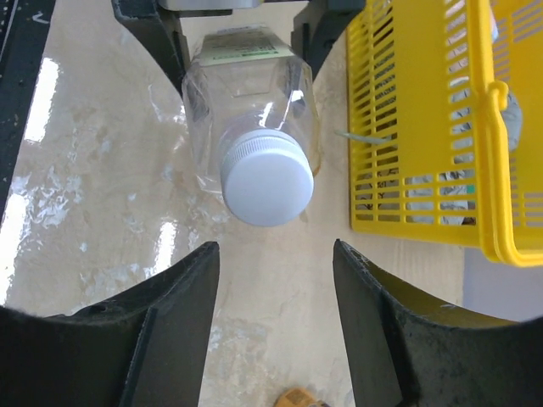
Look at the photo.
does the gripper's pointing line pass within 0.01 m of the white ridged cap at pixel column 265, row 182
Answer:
No.
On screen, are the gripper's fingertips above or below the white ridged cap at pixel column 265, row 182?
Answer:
Below.
